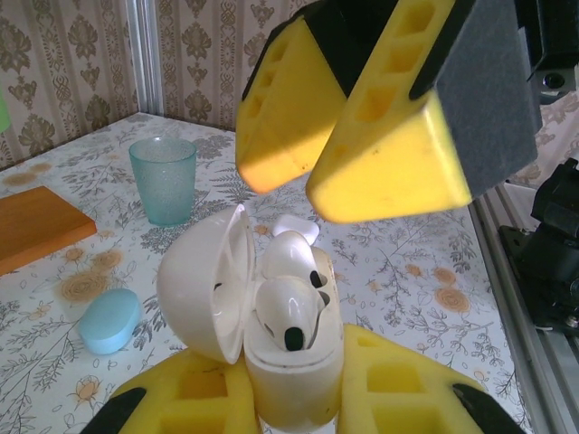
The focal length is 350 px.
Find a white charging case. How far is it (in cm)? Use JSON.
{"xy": [298, 385], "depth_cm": 6.3}
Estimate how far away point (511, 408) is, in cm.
30.1
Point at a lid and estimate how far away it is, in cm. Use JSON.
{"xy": [204, 285], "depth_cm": 6.3}
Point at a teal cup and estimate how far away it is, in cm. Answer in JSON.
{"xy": [162, 179], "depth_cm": 40.3}
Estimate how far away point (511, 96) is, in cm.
8.6
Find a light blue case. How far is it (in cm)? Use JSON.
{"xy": [110, 319], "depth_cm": 29.9}
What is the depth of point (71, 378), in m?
0.278
